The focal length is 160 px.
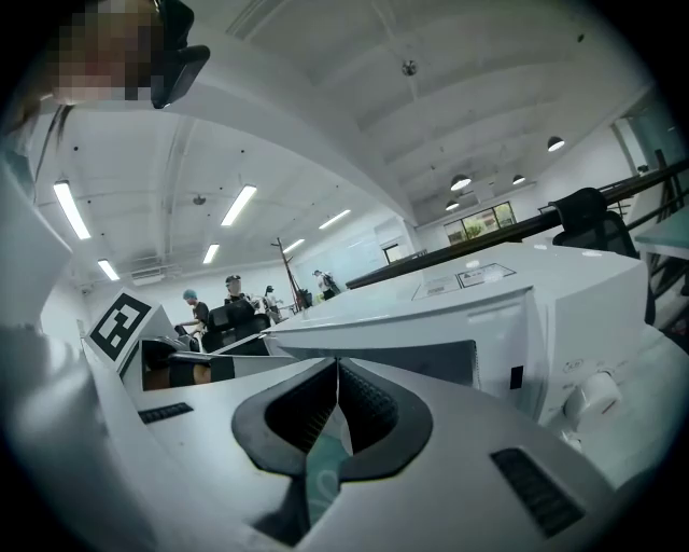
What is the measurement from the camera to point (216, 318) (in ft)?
2.88

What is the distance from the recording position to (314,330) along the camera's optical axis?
0.18 meters

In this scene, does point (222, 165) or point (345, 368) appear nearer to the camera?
point (345, 368)

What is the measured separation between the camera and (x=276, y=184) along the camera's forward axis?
111.37 inches

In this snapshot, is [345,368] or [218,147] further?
[218,147]

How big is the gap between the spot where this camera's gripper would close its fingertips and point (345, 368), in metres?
0.02

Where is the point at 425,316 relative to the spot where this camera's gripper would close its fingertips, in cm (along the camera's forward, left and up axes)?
(1.6, -7.5, 2.1)

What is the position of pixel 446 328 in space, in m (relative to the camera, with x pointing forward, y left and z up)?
(0.116, -0.084, -0.041)

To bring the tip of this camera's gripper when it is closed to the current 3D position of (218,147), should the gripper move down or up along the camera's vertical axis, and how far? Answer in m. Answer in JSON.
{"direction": "up", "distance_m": 1.850}

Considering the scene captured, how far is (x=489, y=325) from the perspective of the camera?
0.323 ft

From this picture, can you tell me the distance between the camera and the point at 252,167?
7.204ft

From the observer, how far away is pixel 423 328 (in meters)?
0.12

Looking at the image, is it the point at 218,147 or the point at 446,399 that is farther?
the point at 218,147

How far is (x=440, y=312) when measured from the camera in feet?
0.39

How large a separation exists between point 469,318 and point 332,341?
135mm

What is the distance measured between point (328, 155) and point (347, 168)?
0.976 feet

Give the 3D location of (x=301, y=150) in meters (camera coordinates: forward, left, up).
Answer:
(1.045, 0.314, 0.977)

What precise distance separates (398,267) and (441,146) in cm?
353.9

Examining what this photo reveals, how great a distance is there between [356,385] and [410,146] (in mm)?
3777

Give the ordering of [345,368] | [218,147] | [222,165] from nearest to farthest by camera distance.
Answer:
[345,368] → [218,147] → [222,165]

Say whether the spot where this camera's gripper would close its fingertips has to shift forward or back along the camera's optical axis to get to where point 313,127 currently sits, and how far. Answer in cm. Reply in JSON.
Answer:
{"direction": "forward", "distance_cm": 88.3}

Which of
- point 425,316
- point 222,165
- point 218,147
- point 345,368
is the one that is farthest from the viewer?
point 222,165

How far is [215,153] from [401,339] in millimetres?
2992

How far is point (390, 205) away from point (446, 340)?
120.61 inches

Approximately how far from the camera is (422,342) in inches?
4.84

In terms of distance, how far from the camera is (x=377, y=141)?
234.1cm

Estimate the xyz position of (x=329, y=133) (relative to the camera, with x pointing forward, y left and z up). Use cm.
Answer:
(118.8, 11.7, 130.8)
